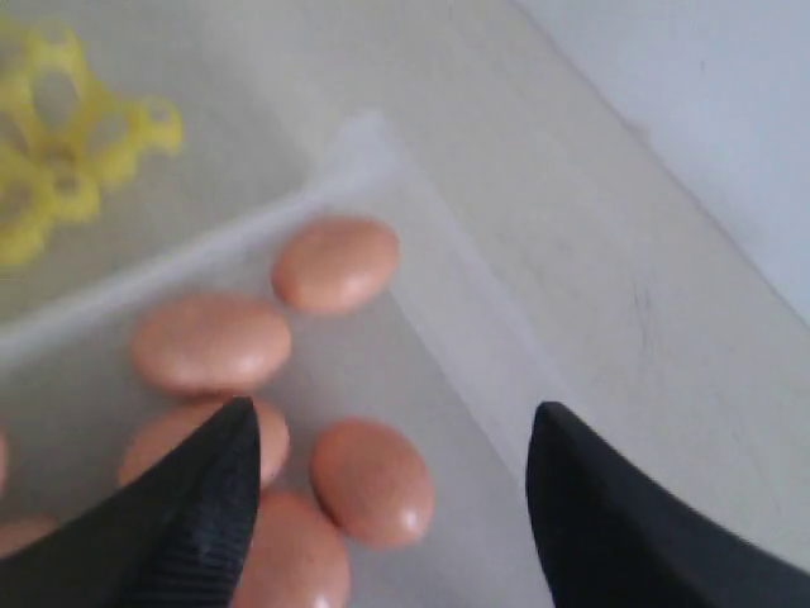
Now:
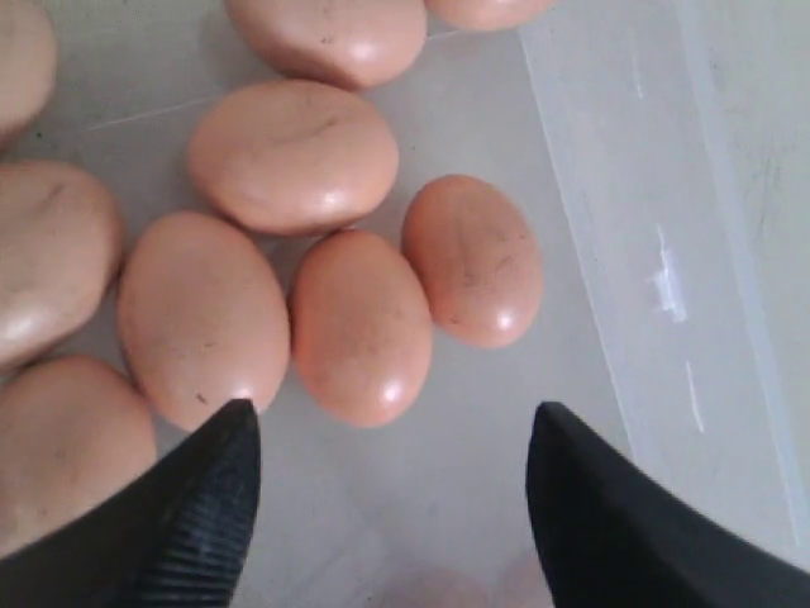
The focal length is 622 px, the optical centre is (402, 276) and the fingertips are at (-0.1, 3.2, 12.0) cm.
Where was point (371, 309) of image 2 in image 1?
[286, 561]
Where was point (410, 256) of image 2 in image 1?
[319, 496]
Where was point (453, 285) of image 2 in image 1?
[357, 511]
